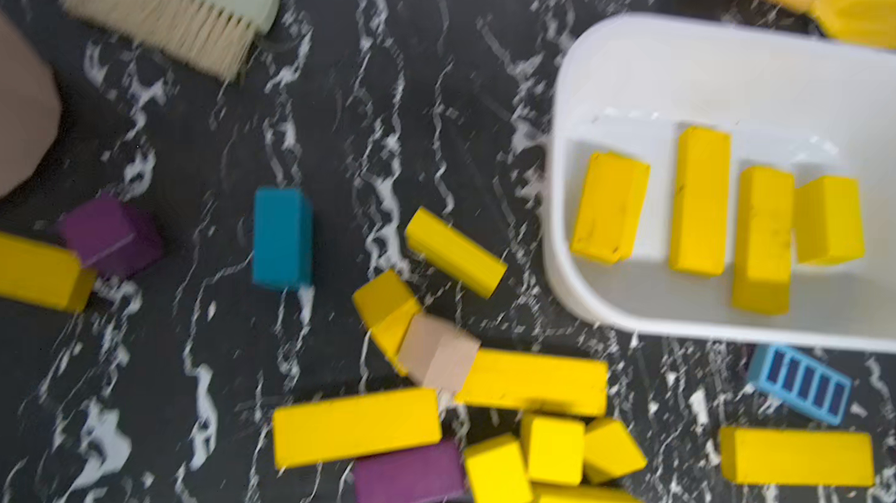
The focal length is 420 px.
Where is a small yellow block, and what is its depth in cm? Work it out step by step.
Location: (614, 184)
Edge pixels: (598, 261), (622, 156)
Apparent size = √((622 − 598)² + (261 − 156)²) = 108 px
True size ≈ 6.3 cm
Depth = focal length × true size ÷ apparent size = 420 × 6.3 ÷ 108 = 24.5 cm
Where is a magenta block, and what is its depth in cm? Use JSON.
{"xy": [403, 480], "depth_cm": 22.8}
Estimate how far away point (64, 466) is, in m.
0.227
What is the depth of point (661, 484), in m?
0.255
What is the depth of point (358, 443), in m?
0.228
